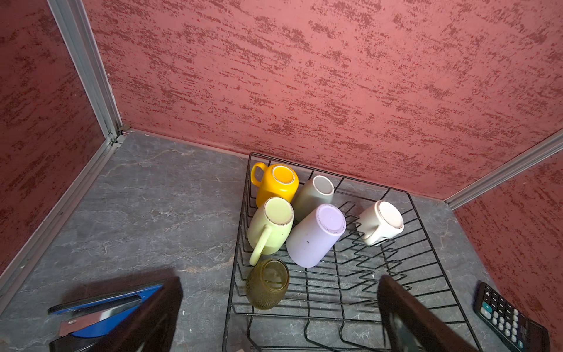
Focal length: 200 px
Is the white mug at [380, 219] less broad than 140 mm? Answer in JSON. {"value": true}
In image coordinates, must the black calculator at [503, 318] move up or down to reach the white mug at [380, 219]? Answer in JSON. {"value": "up"}
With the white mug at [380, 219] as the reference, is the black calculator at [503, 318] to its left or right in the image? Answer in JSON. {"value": "right"}
